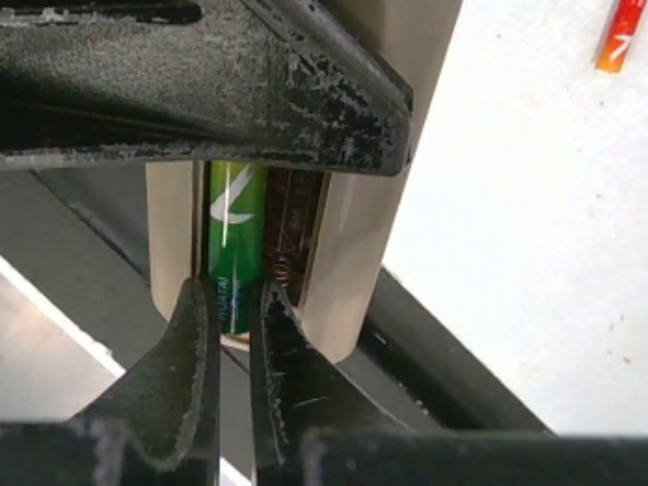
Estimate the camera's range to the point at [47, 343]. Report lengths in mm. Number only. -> 436
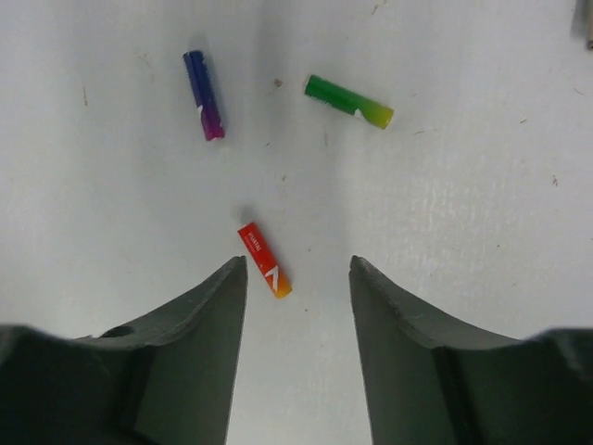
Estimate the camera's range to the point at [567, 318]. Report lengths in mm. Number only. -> 187
